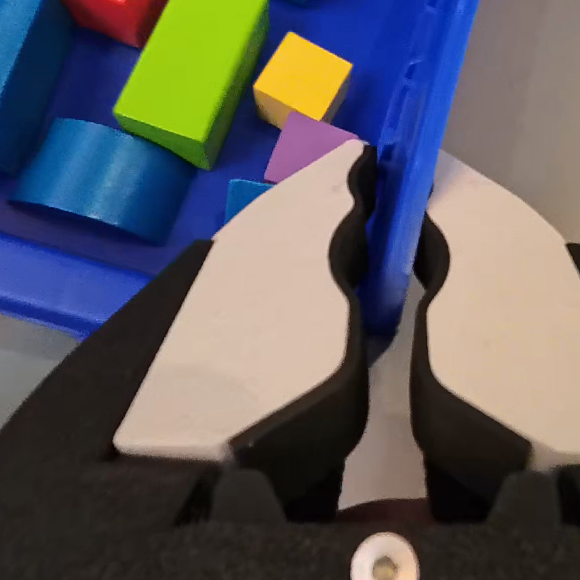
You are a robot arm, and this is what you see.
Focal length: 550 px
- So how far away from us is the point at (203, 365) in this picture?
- 7.9 cm
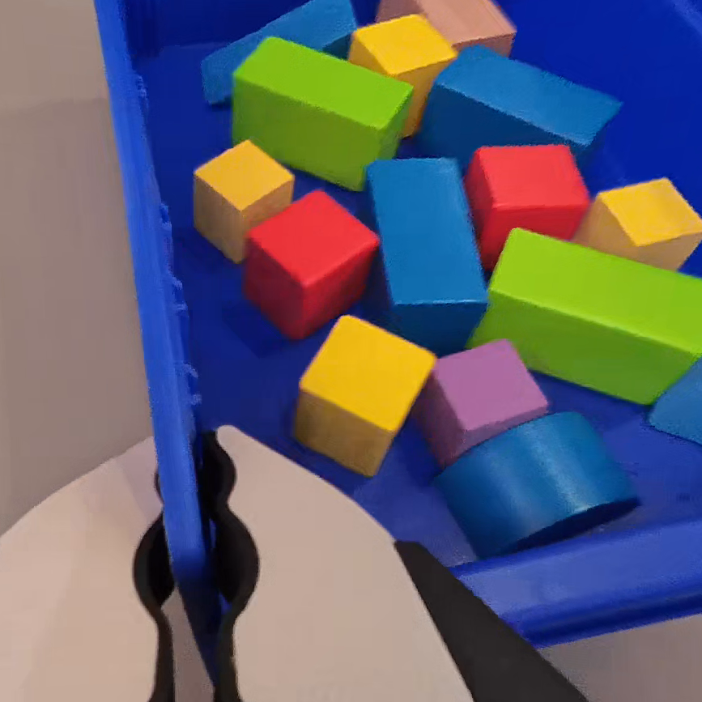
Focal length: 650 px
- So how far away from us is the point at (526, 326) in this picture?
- 22.2 cm
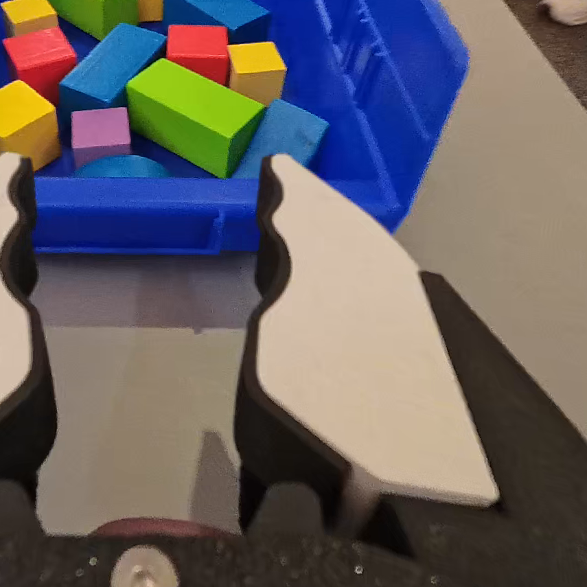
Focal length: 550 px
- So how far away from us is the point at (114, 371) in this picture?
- 20.3 cm
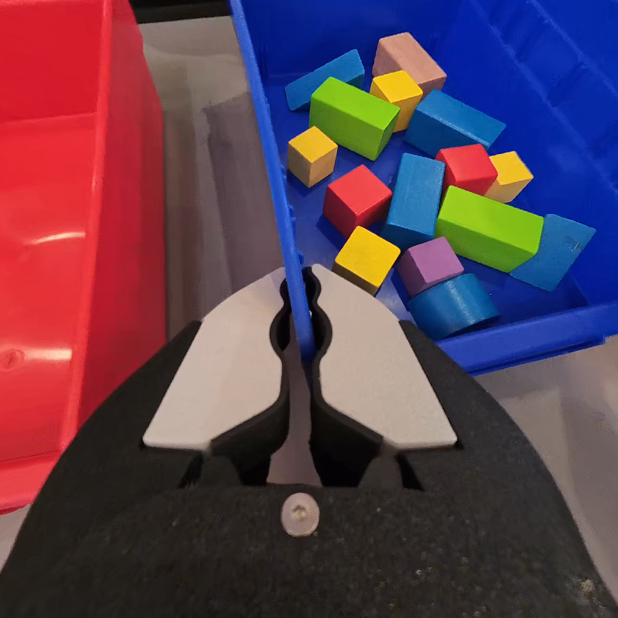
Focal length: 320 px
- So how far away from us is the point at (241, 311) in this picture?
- 9.9 cm
